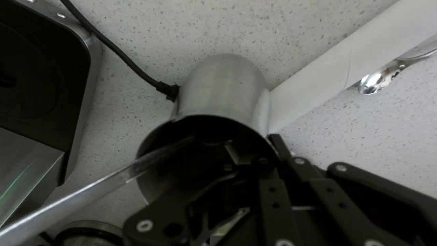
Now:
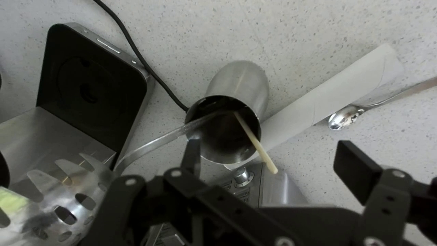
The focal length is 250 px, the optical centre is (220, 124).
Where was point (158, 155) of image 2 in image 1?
[126, 147]
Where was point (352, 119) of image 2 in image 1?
[392, 78]
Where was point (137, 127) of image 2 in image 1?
[89, 113]
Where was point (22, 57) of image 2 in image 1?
out of view
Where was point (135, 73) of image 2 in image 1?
[65, 34]
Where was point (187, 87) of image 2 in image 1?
[154, 51]
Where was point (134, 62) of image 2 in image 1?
[61, 16]
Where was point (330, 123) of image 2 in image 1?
[363, 85]
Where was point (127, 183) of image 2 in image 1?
on the gripper
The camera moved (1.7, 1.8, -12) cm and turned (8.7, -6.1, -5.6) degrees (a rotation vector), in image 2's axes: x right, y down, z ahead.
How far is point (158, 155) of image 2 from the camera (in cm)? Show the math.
Same point in image 1: (126, 147)
Lens distortion: small
Corrected for the turn = (126, 147) rotated by (-8.7, 6.1, 5.6) degrees = (150, 177)
Shift in y = 177 - 155 = 22 px
Pixels from centre = 177 - 124 = 53 px
Depth = (focal length × move down - pixels from centre × move ahead) / shift = (250 × 1.8 - 53 × (-12)) / 22 = (450 - (-636)) / 22 = 1086 / 22 = 49.4 cm
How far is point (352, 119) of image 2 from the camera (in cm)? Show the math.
Same point in image 1: (392, 78)
Lens distortion: small
Corrected for the turn = (392, 78) rotated by (-8.7, 6.1, 5.6) degrees = (434, 134)
Shift in x = 434 - 352 = 82 px
Pixels from centre = 434 - 220 = 214 px
Depth = (focal length × move right - pixels from centre × move ahead) / shift = (250 × 1.7 - 214 × (-12)) / 82 = (425 - (-2568)) / 82 = 2993 / 82 = 36.5 cm
